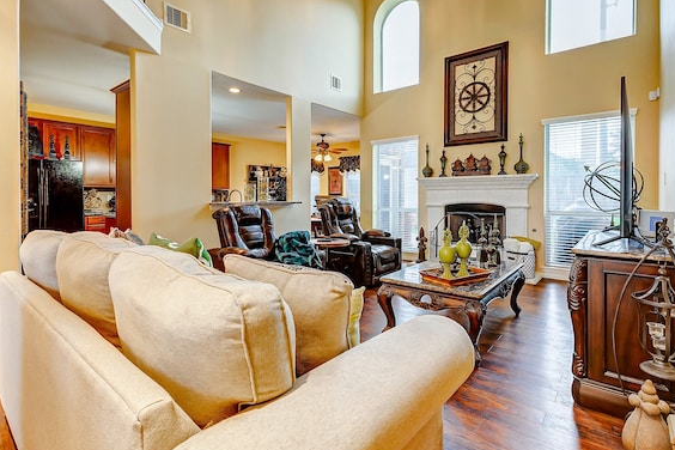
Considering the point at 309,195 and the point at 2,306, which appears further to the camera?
the point at 309,195

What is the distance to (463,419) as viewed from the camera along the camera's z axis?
1933 mm

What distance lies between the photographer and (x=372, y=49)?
281 inches

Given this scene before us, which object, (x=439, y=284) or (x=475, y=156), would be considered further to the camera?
(x=475, y=156)

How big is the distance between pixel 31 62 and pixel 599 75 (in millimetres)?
7021

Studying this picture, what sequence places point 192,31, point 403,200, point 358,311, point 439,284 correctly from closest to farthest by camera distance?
point 358,311
point 439,284
point 192,31
point 403,200

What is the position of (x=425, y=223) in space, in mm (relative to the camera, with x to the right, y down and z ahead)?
(1575, -32, 6647)

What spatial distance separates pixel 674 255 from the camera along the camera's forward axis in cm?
159

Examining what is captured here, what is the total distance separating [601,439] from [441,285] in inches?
47.8

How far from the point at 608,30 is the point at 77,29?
624cm

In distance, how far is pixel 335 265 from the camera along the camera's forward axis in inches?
190

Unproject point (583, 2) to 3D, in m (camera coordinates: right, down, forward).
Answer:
(3.43, -3.09, 5.14)

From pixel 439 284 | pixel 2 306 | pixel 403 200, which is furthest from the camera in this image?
pixel 403 200

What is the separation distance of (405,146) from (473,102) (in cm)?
141

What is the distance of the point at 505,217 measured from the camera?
18.7 ft

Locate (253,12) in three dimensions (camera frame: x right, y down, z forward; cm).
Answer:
(-116, -292, 514)

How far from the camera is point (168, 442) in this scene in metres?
0.68

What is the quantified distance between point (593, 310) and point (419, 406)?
5.20ft

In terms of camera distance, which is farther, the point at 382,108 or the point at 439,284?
the point at 382,108

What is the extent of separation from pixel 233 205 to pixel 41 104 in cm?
425

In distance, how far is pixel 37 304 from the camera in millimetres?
1308

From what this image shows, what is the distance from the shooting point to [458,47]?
242 inches

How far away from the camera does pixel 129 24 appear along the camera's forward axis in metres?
3.41
